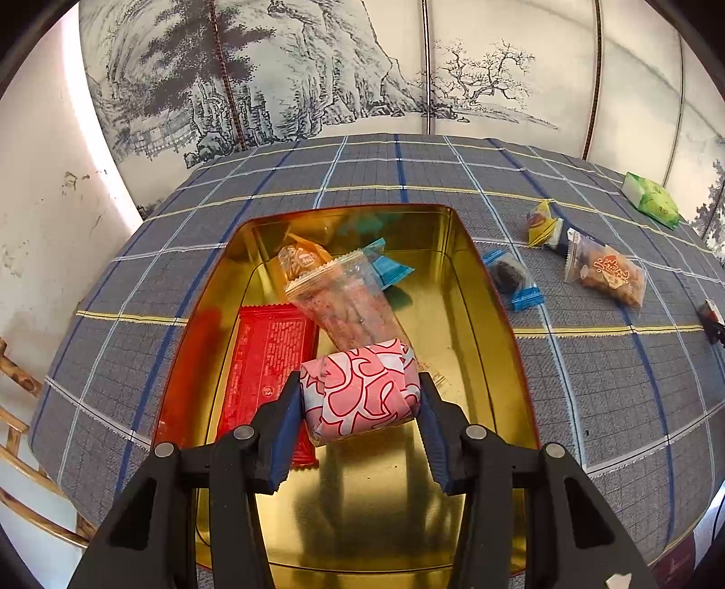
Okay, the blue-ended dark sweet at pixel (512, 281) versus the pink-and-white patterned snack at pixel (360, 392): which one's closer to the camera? pink-and-white patterned snack
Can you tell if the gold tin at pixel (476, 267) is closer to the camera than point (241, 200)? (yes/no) yes
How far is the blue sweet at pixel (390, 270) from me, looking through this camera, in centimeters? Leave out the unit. 19.6
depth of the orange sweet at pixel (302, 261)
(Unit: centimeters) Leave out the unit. 19.2
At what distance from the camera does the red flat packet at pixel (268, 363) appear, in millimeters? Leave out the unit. 163
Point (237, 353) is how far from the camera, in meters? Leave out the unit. 0.167
